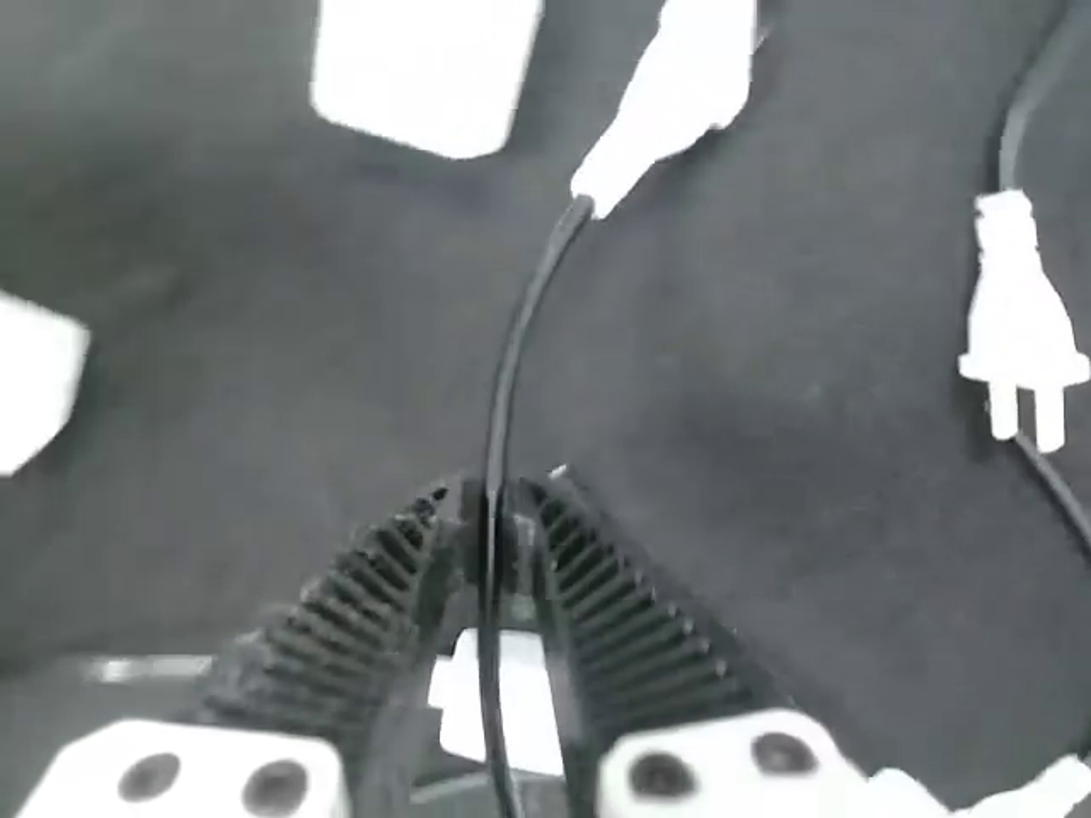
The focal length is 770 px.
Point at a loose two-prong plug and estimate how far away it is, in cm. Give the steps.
Pixel: (1025, 341)
Opposite edges: (979, 246), (1056, 448)
Apparent span = √((1056 − 979)² + (448 − 246)²) = 216 px
Actual span ≈ 4.7 cm
Distance from the camera = focal length × actual span / apparent span = 770 × 4.7 / 216 = 16.8 cm
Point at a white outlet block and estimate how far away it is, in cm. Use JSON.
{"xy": [428, 67], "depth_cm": 13.9}
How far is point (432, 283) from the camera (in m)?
0.172
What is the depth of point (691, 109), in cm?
15.7
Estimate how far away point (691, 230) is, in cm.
16.8
